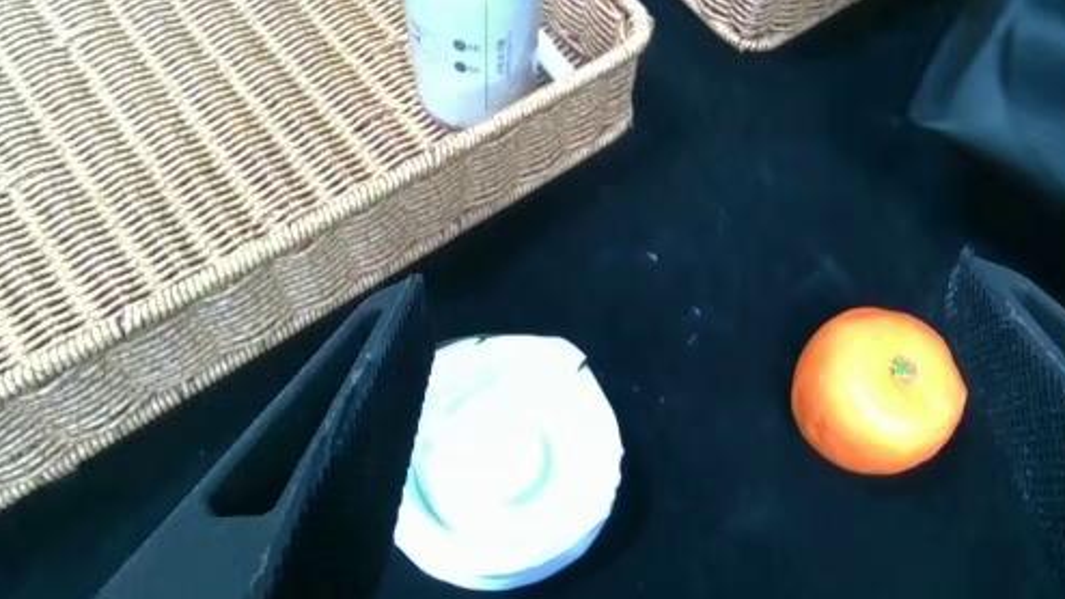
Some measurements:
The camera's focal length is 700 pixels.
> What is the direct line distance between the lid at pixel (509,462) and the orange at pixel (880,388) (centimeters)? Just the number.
15.8
